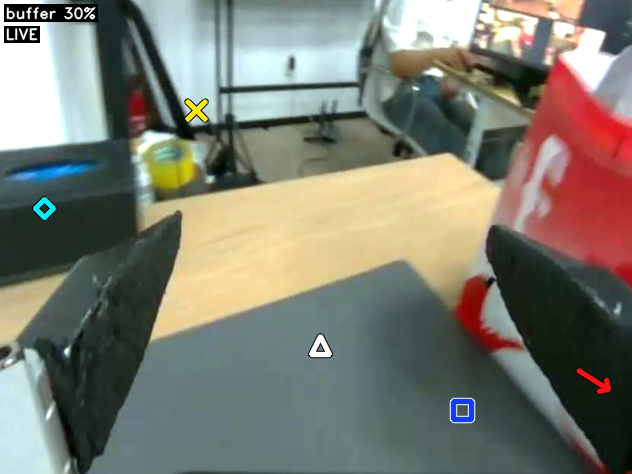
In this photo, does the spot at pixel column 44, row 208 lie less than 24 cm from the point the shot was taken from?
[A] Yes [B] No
[B]
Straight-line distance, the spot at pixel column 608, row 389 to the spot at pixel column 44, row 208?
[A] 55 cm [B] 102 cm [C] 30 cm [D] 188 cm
[A]
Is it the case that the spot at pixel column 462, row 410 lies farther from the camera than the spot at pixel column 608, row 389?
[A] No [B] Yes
[B]
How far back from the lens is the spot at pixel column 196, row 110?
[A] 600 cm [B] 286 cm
[B]
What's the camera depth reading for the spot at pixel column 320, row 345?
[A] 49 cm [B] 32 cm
[A]
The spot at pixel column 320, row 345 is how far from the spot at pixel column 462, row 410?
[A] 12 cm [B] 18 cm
[B]
